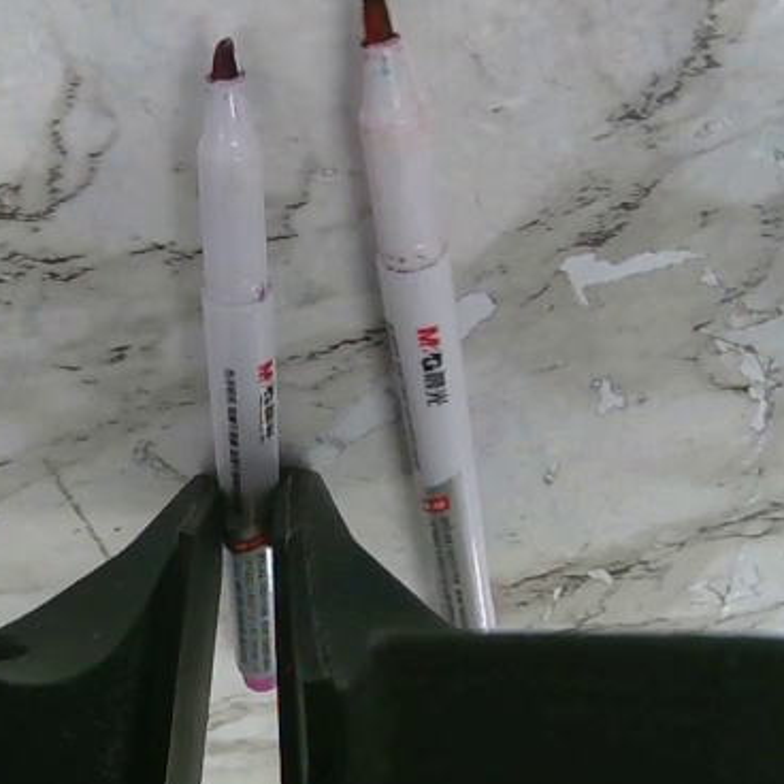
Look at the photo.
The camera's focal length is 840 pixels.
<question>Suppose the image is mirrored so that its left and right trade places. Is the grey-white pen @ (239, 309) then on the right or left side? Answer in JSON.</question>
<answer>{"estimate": "right"}</answer>
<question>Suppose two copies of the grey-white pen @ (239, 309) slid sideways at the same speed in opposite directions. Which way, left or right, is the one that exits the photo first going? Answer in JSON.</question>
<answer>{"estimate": "left"}</answer>
